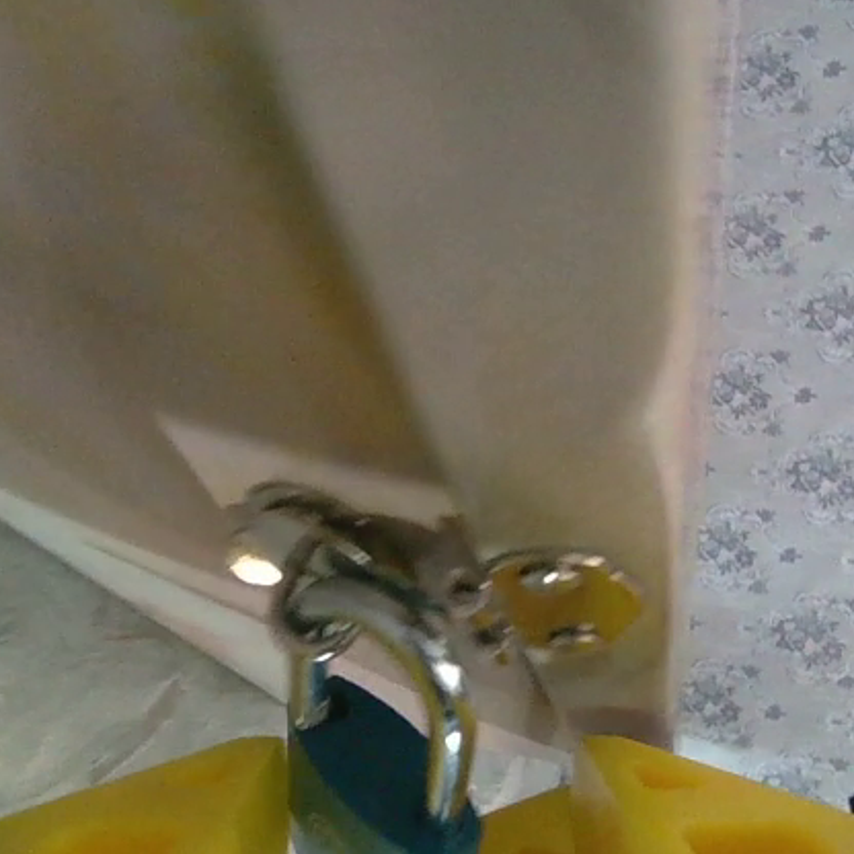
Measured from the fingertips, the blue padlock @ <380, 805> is 0.5 inches away.
